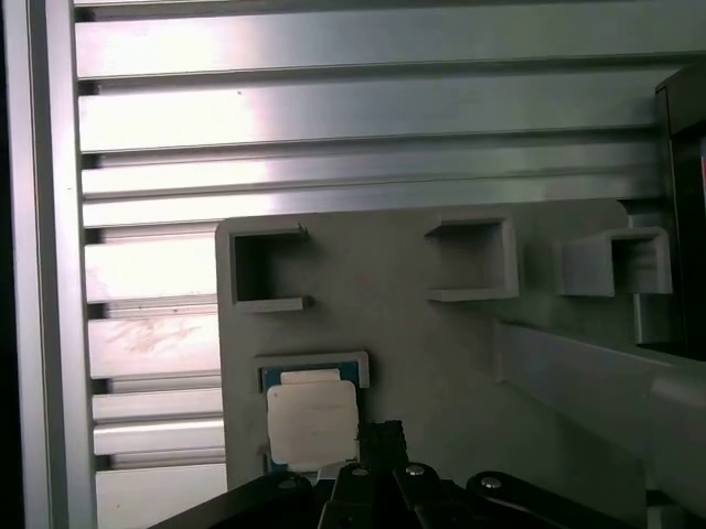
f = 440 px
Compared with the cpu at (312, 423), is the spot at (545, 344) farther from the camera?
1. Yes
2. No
2.
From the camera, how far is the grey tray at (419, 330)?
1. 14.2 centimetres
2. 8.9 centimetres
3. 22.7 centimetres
3.
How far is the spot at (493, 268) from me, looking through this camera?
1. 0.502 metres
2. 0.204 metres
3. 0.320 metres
2.
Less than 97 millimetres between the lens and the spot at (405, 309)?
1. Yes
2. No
2.
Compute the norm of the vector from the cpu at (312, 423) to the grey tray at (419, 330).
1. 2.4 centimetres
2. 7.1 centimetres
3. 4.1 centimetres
2.
